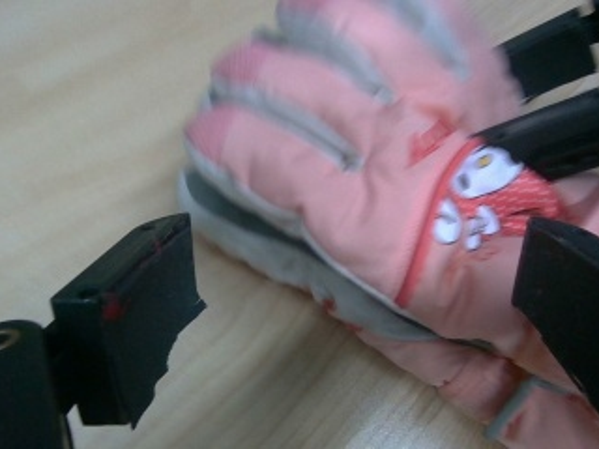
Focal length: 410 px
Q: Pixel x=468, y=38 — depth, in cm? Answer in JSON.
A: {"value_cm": 13.0}
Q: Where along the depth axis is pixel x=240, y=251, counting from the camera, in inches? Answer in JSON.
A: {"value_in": 6.0}
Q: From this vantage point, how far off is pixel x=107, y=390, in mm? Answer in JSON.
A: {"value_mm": 67}
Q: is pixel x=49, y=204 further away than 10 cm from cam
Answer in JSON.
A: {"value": true}
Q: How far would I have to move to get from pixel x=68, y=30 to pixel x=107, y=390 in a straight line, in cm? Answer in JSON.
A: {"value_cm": 21.4}
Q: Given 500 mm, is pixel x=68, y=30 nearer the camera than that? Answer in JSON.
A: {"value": true}
